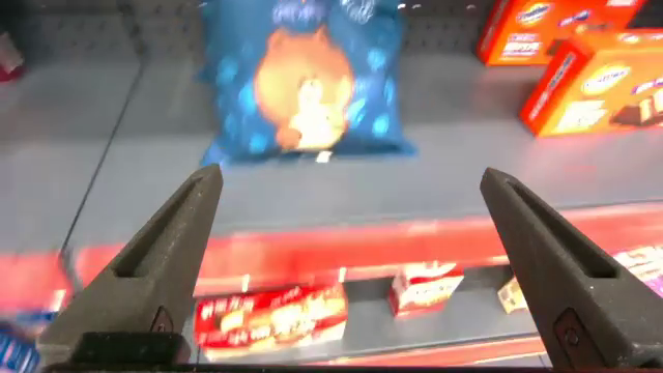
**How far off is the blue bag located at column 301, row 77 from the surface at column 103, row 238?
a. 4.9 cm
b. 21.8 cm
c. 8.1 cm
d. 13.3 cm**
b.

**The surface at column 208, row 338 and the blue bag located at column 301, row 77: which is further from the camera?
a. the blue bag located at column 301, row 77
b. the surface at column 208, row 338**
b.

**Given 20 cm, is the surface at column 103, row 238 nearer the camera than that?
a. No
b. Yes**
a.

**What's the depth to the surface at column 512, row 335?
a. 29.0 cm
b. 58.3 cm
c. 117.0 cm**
b.

